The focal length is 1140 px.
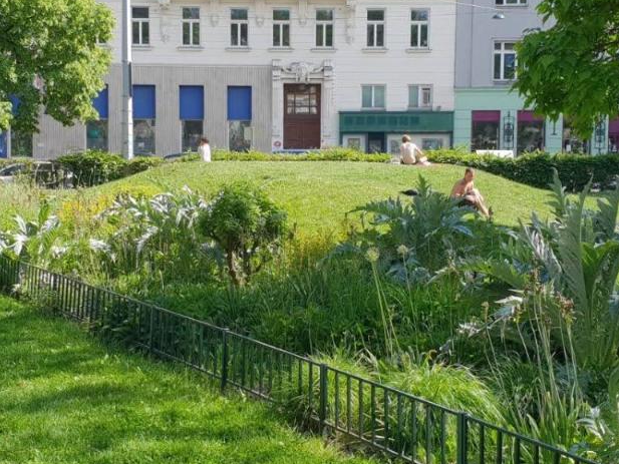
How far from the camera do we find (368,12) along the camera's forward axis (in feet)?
161

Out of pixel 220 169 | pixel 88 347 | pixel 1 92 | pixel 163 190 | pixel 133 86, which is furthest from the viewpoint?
pixel 133 86

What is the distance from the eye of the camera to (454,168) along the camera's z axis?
28.8 m

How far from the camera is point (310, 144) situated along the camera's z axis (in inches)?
1949

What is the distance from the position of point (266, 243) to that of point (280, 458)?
5365 millimetres

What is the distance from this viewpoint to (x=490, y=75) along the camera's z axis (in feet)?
162

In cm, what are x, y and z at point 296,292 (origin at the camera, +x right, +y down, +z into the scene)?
(-11, 53, 993)

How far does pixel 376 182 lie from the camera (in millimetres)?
25110

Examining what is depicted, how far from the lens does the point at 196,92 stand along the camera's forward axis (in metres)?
49.5

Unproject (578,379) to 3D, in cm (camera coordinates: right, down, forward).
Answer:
(168, 92, 713)

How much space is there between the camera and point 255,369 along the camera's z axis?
26.4 feet

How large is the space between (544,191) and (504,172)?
6.96 metres

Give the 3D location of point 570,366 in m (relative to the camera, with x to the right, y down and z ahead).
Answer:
(1.67, 0.86, 7.32)

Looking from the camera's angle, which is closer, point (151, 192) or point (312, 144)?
point (151, 192)

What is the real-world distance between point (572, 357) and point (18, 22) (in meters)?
29.6

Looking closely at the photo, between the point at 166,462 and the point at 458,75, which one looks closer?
the point at 166,462

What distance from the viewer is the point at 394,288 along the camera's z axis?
923cm

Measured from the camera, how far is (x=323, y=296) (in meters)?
9.74

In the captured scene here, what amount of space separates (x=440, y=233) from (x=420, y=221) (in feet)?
0.92

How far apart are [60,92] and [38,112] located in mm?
7714

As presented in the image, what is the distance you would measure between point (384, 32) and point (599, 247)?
42305mm

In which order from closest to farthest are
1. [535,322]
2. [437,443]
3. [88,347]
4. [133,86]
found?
[437,443]
[535,322]
[88,347]
[133,86]

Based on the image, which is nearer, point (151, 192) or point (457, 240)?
point (457, 240)
